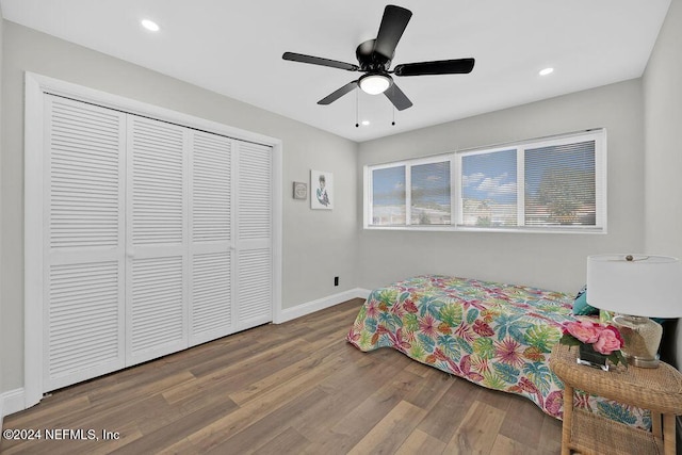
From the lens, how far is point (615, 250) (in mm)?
2682

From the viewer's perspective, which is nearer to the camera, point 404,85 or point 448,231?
point 404,85

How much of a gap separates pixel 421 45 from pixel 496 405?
2.67m

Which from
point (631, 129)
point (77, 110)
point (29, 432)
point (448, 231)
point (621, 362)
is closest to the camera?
point (621, 362)

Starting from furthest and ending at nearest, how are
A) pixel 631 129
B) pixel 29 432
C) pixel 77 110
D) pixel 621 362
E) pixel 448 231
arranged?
pixel 448 231 > pixel 631 129 > pixel 77 110 > pixel 29 432 > pixel 621 362

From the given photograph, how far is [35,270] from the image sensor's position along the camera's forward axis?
196 centimetres

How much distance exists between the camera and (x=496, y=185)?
3.40 meters

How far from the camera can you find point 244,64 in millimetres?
2400

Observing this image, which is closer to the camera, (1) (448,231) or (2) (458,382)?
(2) (458,382)

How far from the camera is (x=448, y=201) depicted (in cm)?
380

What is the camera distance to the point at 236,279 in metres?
3.18

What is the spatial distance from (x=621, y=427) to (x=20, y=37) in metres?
4.38

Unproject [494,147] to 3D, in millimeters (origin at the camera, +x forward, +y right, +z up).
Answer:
(3381, 1841, 955)

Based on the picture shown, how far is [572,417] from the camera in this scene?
1.58 metres

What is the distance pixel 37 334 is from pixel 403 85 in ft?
11.6

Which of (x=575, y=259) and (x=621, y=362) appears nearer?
(x=621, y=362)

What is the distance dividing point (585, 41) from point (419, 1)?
1.36 m

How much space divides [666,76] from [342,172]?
3.33 meters

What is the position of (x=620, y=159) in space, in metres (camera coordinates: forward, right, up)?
(2.63, 2.60, 0.63)

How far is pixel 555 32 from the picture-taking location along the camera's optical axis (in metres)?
1.97

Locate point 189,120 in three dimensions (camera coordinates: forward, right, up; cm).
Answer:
(273, -146, 103)

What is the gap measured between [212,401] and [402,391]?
1.40 metres

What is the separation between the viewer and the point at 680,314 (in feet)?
4.07
